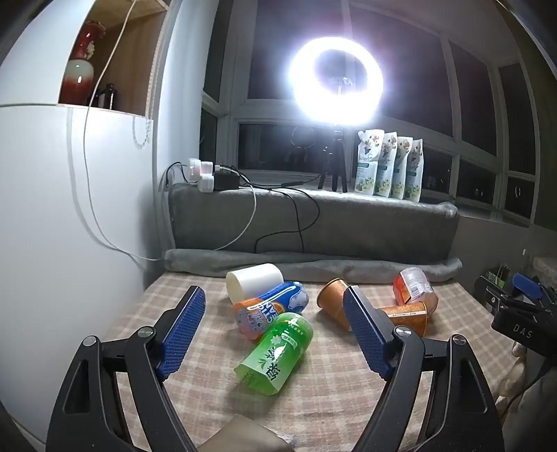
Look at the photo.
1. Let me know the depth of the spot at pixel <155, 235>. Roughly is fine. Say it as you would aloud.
Fifty-four centimetres
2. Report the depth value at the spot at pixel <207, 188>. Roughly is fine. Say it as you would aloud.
Forty-eight centimetres
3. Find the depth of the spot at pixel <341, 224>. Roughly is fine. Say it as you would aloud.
Fifty centimetres
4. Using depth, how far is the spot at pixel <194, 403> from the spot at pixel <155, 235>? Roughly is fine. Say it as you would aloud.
Forty-six centimetres
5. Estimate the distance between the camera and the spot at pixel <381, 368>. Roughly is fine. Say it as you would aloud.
Six centimetres
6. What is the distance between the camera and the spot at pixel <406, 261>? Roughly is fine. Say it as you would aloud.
Fifty-two centimetres
